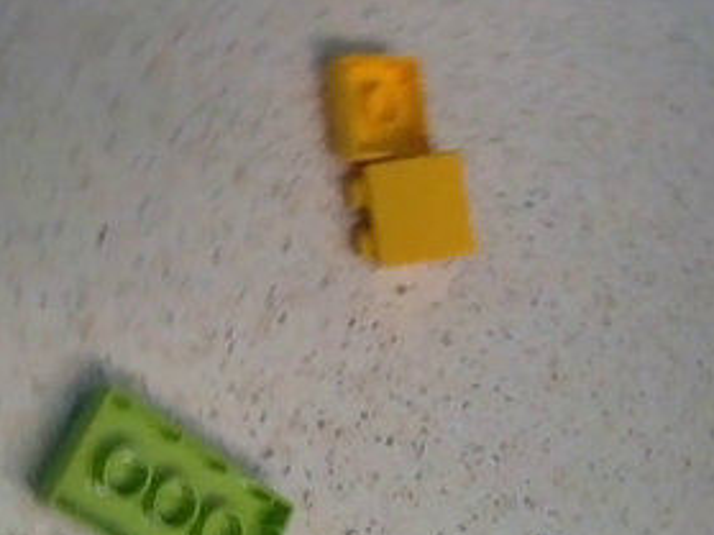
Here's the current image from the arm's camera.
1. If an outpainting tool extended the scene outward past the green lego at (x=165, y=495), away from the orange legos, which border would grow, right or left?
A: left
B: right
A
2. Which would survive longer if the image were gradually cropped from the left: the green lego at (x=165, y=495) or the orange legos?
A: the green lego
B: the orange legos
B
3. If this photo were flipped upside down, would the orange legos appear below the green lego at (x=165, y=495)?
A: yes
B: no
A
